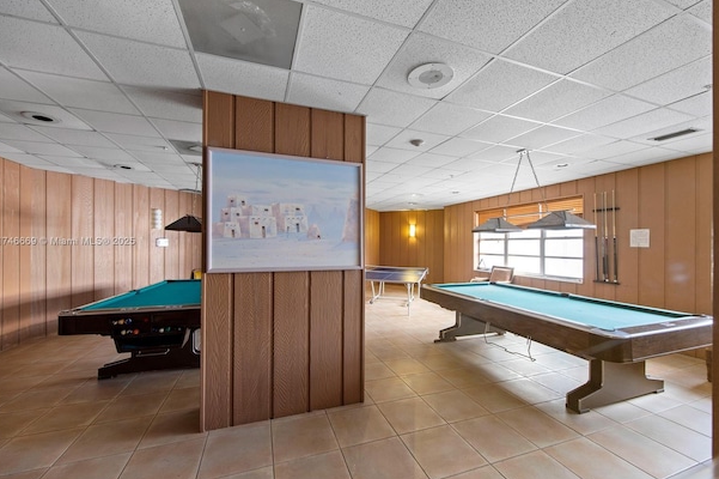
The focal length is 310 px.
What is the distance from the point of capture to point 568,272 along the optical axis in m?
5.51

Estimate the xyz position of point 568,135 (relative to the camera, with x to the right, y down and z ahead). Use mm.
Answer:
(2182, -1076, 3208)

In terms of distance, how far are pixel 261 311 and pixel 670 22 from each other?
3.06 m

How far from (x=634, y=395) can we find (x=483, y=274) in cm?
455

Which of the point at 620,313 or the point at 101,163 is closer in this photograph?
the point at 620,313

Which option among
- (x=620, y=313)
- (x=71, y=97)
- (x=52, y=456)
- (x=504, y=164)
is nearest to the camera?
(x=52, y=456)

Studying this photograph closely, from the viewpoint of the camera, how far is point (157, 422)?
2.46m

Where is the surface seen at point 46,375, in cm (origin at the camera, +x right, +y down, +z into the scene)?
(-325, 141, 329)

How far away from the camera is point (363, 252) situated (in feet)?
8.99

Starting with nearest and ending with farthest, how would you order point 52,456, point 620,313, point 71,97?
point 52,456, point 71,97, point 620,313

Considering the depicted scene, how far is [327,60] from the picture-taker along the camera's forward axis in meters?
1.99

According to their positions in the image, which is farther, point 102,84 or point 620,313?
point 620,313

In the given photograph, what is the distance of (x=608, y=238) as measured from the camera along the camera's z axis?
473 cm

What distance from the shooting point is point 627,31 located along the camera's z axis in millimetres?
1675

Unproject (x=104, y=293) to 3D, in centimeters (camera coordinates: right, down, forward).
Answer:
(-432, 93, 537)

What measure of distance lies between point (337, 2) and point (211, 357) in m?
2.41

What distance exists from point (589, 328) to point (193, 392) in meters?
3.47

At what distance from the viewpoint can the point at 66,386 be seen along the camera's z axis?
10.0 ft

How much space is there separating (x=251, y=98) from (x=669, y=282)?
535 cm

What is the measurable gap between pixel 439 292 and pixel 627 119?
2.75 meters

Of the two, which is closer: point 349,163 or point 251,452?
point 251,452

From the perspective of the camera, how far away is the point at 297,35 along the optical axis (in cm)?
177

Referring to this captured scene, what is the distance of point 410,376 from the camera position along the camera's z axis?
3251mm
